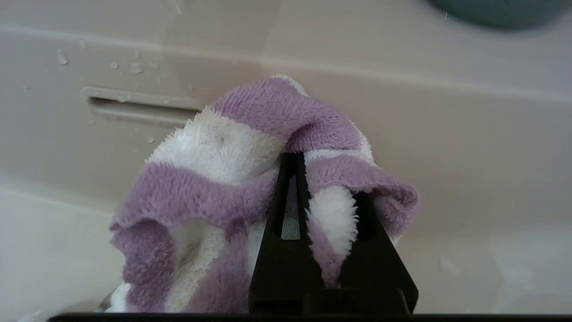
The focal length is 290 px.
**Quick one: depth of the spot at (418, 118)?**
About 0.142 meters

**Find the distance between the spot at (175, 67) and the camera.**
About 0.137 meters

**the depth at the spot at (470, 239)?**
About 0.173 meters

**Is it the case that the spot at (117, 22) is closer to the camera than the spot at (494, 260)?**
Yes

